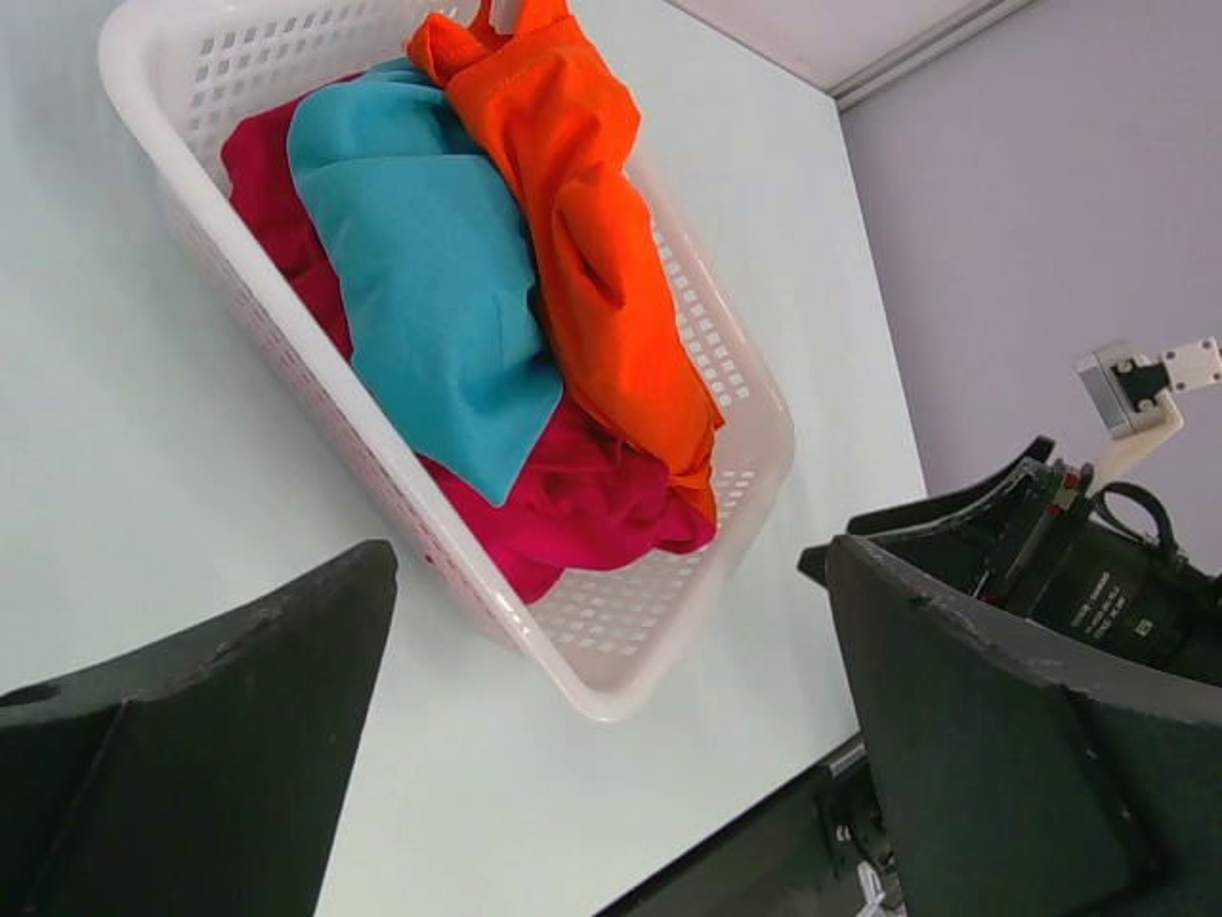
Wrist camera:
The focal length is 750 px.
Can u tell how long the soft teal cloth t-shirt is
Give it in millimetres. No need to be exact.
197 millimeters
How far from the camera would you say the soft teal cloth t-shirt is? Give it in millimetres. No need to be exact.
301 millimeters
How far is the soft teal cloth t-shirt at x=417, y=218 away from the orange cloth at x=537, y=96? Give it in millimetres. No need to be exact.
82 millimeters
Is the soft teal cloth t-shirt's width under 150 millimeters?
yes
